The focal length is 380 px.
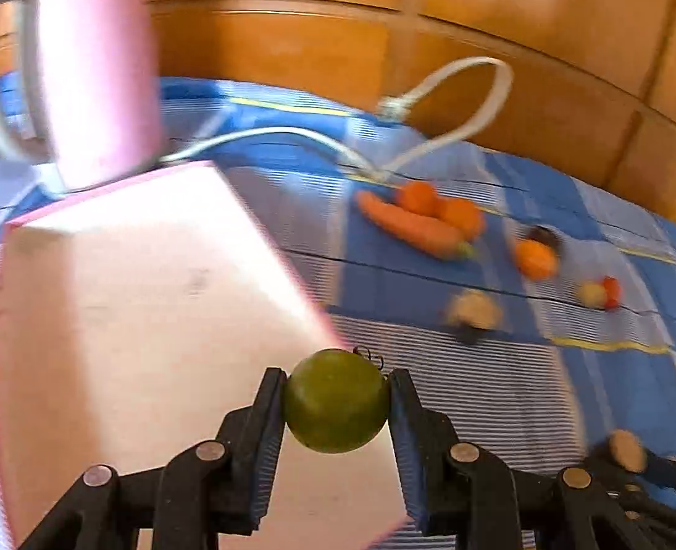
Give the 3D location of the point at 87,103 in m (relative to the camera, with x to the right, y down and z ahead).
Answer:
(-0.204, -0.141, 0.237)

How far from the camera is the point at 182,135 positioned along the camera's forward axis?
387 millimetres

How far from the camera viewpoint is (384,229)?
31.3cm

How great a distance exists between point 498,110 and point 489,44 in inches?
3.69

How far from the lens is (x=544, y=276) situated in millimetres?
297

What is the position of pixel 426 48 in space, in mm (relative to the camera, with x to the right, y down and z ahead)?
(110, -279, 399)

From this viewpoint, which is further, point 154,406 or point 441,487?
point 154,406

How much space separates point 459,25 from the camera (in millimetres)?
373

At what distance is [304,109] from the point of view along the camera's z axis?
1.457ft

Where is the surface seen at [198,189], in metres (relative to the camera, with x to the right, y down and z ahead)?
(-0.116, -0.072, 0.297)

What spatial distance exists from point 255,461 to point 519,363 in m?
0.22

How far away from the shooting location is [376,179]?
358 millimetres

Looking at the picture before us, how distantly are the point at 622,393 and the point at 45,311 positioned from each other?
42.6cm

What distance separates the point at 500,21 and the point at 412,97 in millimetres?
159

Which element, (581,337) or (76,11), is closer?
(76,11)

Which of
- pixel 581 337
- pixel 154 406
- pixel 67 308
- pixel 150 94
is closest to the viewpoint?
pixel 154 406

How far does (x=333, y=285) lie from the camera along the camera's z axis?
26.0 centimetres

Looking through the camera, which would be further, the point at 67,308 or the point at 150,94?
the point at 150,94

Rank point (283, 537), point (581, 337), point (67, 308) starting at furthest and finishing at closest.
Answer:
point (581, 337) > point (67, 308) > point (283, 537)

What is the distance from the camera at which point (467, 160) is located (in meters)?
0.42

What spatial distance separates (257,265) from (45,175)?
9.02 inches

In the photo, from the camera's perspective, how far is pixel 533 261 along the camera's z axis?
0.29m

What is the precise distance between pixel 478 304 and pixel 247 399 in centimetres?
15.7
